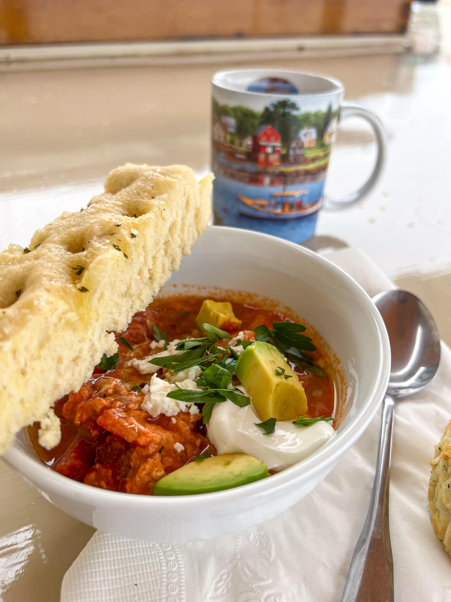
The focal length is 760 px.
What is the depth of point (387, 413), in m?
0.348
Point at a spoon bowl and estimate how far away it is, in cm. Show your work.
Position in the image: (409, 342)
Edges: (400, 291), (416, 391)
Size in pixels = √((416 − 400)² + (391 − 291)²) = 101 px
Physical size ≈ 5.1 cm
Distance from the camera = focal length × physical size ÷ size in pixels = 760 × 5.1 ÷ 101 = 38.4 cm
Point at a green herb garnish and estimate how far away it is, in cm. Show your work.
Position in the image: (209, 398)
Edges: (166, 395), (250, 399)
Size in pixels = √((250 − 166)² + (399 − 395)²) = 84 px
Physical size ≈ 3.3 cm
Distance from the camera = focal length × physical size ÷ size in pixels = 760 × 3.3 ÷ 84 = 29.9 cm
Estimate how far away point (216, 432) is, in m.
0.291
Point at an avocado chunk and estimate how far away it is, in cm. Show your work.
Position in the image: (212, 475)
Edges: (153, 488), (265, 464)
Size in pixels = √((265 − 153)² + (488 − 464)²) = 115 px
Physical size ≈ 4.1 cm
Distance from the camera = focal length × physical size ÷ size in pixels = 760 × 4.1 ÷ 115 = 27.1 cm
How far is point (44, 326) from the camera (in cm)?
25.7
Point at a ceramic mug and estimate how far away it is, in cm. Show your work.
Position in the image: (279, 148)
Edges: (270, 233), (287, 70)
Size in pixels = √((287 − 270)² + (233 − 70)²) = 164 px
Physical size ≈ 9.2 cm
Distance from the camera = focal length × physical size ÷ size in pixels = 760 × 9.2 ÷ 164 = 42.6 cm
